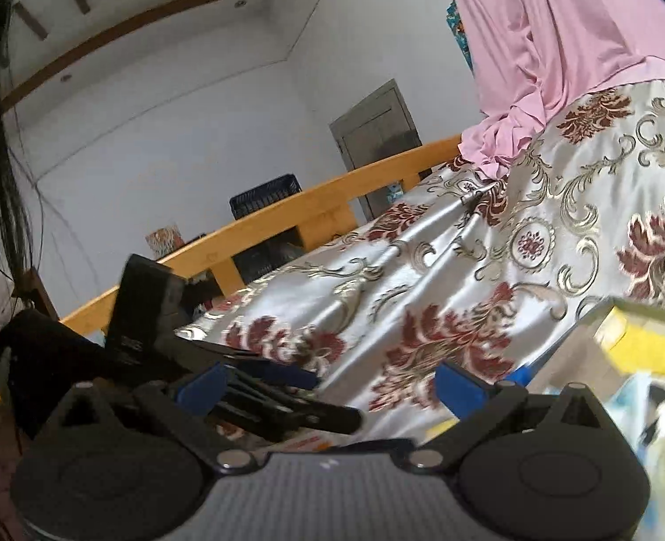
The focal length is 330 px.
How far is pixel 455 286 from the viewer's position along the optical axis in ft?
1.300

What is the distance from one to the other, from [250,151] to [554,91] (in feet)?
6.891

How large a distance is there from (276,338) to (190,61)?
2644mm

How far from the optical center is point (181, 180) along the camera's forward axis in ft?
7.170

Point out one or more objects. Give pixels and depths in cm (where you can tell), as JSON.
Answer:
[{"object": "door", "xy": [379, 127], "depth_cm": 173.9}, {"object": "dark crate", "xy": [266, 196], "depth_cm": 223.6}, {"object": "wooden bed rail", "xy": [281, 216], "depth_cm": 63.5}, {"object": "printed cushion", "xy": [636, 344]}]

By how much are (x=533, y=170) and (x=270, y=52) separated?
8.375ft

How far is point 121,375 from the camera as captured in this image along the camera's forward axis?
17.9 centimetres

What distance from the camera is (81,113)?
182.3 cm

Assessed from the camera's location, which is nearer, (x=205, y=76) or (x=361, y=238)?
(x=361, y=238)

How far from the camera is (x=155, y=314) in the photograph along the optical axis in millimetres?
188

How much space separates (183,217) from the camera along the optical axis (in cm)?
222.1

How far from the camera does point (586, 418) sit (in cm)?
6.2

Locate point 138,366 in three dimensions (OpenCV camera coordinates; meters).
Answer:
(-0.126, 0.061, 0.180)

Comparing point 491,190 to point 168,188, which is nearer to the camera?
point 491,190

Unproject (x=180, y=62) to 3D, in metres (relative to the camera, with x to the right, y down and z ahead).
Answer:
(-1.200, -1.670, 2.018)

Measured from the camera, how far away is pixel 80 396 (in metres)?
0.064

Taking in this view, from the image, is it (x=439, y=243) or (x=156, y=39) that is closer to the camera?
(x=439, y=243)

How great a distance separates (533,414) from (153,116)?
2727mm
